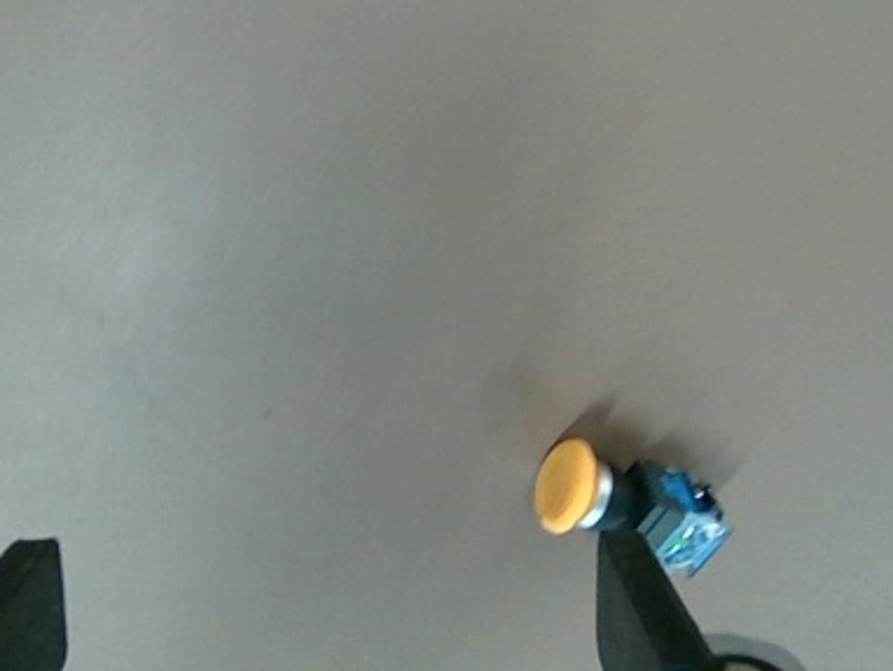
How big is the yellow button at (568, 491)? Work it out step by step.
True size ≈ 3.6 cm
Opposite edges: (568, 440), (568, 529)
Size in pixels = 529 - 440 = 89 px
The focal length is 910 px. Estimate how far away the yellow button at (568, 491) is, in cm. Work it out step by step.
Distance = focal length × true size / size in pixels = 910 × 3.6 / 89 = 36.8 cm
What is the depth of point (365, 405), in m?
0.38
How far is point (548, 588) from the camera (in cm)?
43.4
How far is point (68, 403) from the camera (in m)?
0.38
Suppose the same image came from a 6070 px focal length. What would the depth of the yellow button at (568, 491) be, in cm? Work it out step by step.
Distance = focal length × true size / size in pixels = 6070 × 3.6 / 89 = 245.5 cm
